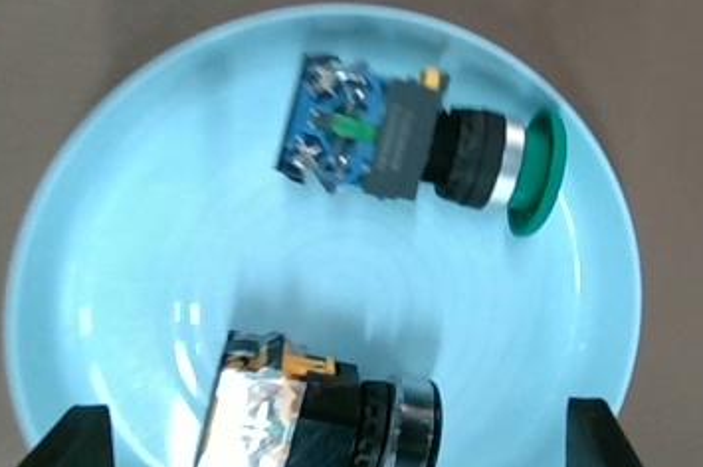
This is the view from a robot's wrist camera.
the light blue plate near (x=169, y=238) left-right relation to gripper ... Left.
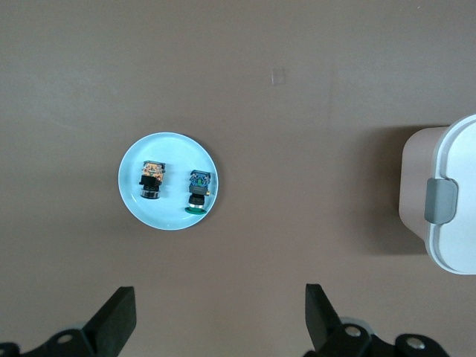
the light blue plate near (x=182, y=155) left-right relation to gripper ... Left.
